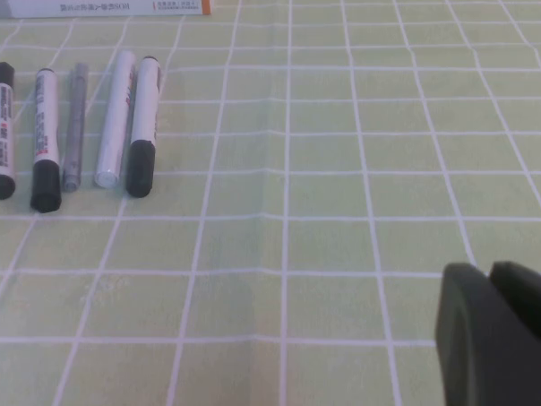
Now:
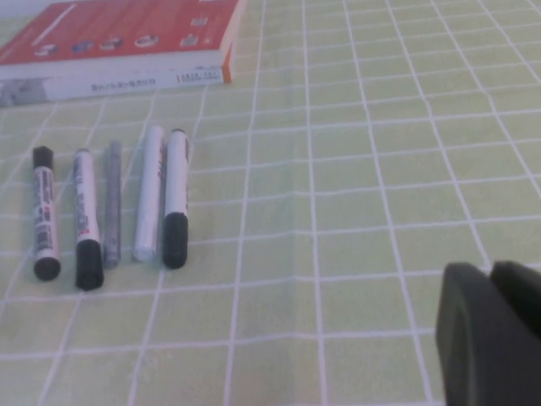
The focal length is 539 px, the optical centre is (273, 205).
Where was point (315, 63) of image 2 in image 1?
[300, 3]
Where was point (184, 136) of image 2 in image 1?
[157, 65]
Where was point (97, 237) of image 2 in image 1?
[56, 158]
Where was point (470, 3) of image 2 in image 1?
out of view
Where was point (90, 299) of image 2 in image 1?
[45, 221]
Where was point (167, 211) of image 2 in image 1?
[133, 139]
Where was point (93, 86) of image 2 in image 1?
[62, 6]
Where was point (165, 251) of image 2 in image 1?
[129, 179]
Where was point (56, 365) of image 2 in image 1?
[5, 284]
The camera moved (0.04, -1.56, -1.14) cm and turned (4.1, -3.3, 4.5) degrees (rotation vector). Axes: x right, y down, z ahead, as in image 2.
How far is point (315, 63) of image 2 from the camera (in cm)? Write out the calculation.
Match in image 1: (300, 3)
Lens distortion: small
With the camera's turn undone = (300, 3) rotated by (-4.1, 3.3, -4.5) degrees = (316, 43)
Disparity in y = 43 - 63 = -20 px
Pixels from centre = 43 - 205 = -162 px
Depth = (focal length · move down - pixels from centre · move ahead) / disparity = (539 · (-1.56) - (-162) · (-1.14)) / (-20) = (-840.84 - 184.68) / (-20) = -1025.52 / (-20) = 51.3 cm
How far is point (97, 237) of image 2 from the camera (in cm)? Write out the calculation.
Match in image 1: (56, 158)
Lens distortion: small
With the camera's turn undone = (56, 158) rotated by (-4.1, 3.3, -4.5) degrees = (90, 213)
Disparity in y = 213 - 237 = -24 px
Pixels from centre = 213 - 205 = 8 px
Depth = (focal length · move down - pixels from centre · move ahead) / disparity = (539 · (-1.56) - 8 · (-1.14)) / (-24) = (-840.84 - (-9.12)) / (-24) = -831.72 / (-24) = 34.7 cm
